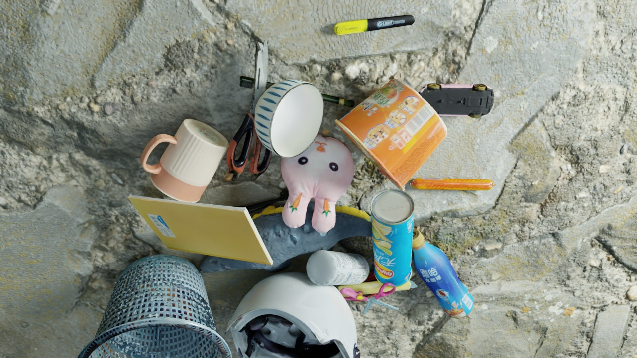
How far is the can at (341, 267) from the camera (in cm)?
80.6
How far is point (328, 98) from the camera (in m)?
0.71
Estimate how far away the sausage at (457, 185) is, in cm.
82.2
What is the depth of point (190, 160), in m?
0.66
